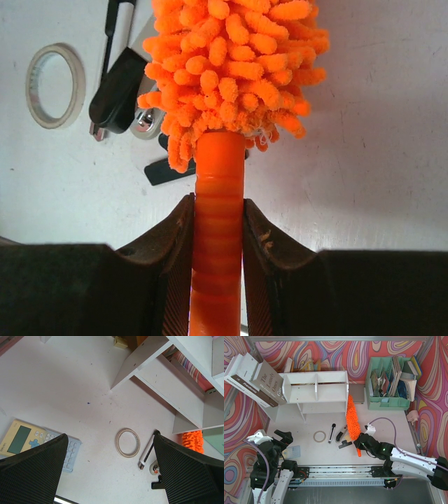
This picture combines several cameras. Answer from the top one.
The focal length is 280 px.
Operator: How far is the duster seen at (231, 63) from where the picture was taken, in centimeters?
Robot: The distance from the camera to the duster seen at (231, 63) is 12.8 cm.
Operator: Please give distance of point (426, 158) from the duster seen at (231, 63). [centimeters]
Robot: The segment joining point (426, 158) and the duster seen at (231, 63) has a length of 14.1 cm.
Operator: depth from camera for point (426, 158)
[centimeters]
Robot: Along the camera's viewing axis, point (426, 158) is 17.5 cm out.
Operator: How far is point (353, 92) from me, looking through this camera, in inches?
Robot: The distance between the lens and point (353, 92) is 7.5 in.
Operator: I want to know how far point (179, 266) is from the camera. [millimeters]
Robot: The camera is separated from point (179, 266) by 79 mm.
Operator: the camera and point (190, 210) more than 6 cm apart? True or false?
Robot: True
